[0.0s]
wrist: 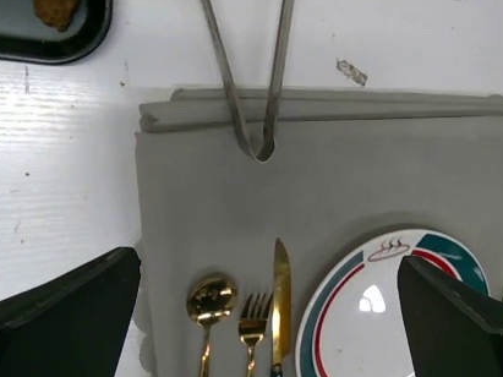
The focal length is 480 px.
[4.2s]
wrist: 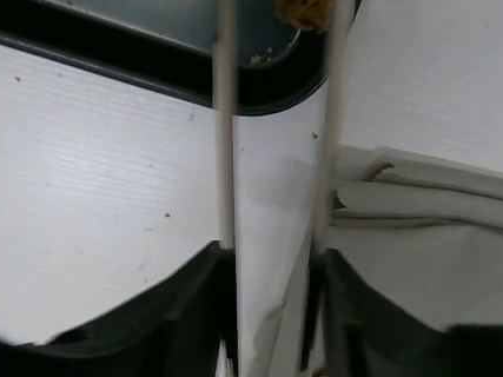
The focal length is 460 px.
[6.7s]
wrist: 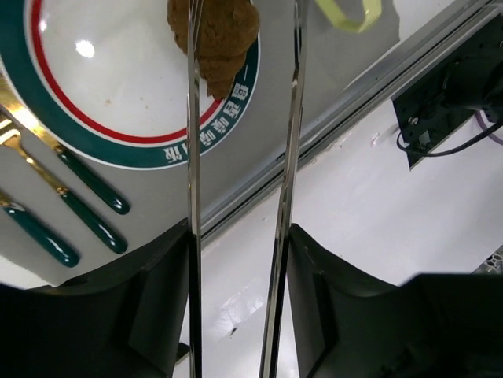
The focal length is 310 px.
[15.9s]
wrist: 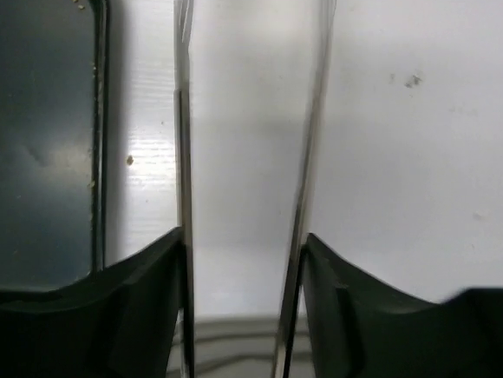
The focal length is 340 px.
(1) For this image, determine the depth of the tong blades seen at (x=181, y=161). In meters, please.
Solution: 0.239 meters
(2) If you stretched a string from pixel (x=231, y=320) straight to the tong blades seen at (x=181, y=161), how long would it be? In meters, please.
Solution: 0.127 meters
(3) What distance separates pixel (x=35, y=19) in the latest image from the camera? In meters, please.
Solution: 0.218 meters
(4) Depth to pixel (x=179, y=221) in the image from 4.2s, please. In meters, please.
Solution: 0.257 meters
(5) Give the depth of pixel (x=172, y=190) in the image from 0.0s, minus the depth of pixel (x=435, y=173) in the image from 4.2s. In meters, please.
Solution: 0.117 meters
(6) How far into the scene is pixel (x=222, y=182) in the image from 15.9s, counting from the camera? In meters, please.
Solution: 0.244 meters
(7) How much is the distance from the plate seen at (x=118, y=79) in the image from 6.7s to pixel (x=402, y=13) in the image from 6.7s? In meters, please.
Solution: 0.316 meters
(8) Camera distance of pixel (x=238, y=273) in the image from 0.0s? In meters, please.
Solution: 0.386 meters
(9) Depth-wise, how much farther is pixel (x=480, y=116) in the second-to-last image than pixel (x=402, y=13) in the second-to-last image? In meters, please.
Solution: 0.114 meters
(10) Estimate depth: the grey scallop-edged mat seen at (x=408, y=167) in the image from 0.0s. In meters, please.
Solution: 0.406 meters
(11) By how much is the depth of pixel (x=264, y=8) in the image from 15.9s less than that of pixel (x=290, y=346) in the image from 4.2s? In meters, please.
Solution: 0.057 meters
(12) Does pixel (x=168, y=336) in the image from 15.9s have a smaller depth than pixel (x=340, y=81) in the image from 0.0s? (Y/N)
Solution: Y
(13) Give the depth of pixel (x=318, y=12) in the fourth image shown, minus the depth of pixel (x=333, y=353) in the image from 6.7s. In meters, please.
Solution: 0.164 meters
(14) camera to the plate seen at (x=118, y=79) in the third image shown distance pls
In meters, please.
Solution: 0.259 meters
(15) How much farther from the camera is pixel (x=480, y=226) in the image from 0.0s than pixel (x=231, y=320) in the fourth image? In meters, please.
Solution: 0.184 meters
